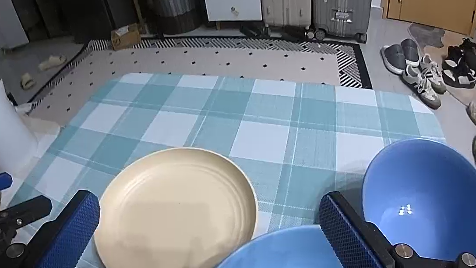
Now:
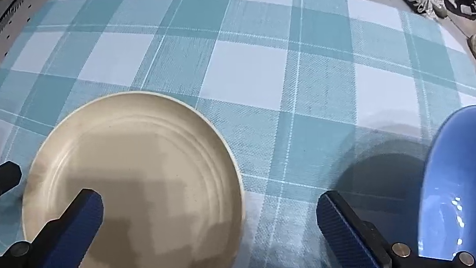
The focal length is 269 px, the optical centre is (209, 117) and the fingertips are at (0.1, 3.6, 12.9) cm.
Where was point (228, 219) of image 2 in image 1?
[245, 228]
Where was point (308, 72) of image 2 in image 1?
[304, 140]
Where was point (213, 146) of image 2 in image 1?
[240, 183]
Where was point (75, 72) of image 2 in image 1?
[138, 135]
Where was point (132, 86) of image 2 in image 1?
[184, 146]
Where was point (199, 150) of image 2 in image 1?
[230, 186]
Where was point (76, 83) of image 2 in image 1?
[140, 143]
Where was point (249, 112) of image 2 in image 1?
[262, 164]
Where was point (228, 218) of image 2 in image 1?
[246, 227]
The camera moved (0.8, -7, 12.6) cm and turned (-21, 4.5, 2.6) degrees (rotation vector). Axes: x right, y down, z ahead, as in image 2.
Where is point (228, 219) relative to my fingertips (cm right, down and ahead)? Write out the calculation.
Same point in image 1: (245, 228)
Lens distortion: small
With the camera's turn undone = (245, 228) rotated by (21, -4.5, -2.6) degrees = (224, 122)
Disparity in y = 122 − 219 = -97 px
Pixels from centre = 122 − 117 = 5 px
Depth = (focal length × move down − pixels from centre × move ahead) / disparity = (269 × (-7) − 5 × 12.6) / (-97) = (-1883 − 63) / (-97) = -1946 / (-97) = 20.1 cm
Right of the camera ≈ 1.5 cm
Down from the camera ≈ 7.9 cm
From the fingertips = (right, down, depth) − fingertips = (1.5, 7.9, 20.1) − (0.1, 3.6, 12.9) = (1.4, 4.3, 7.2) cm
Would closing now pinch that exact spot? no
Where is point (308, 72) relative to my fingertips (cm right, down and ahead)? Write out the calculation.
Same point in image 1: (304, 140)
Lens distortion: too large to triangulate
Depth by eye ≈ 26.9 cm
Right of the camera ≈ 10.5 cm
Down from the camera ≈ -4.8 cm
From the fingertips = (right, down, depth) − fingertips = (10.5, -4.8, 26.9) − (0.1, 3.6, 12.9) = (10.4, -8.4, 14.0) cm
Would closing now pinch that exact spot? no
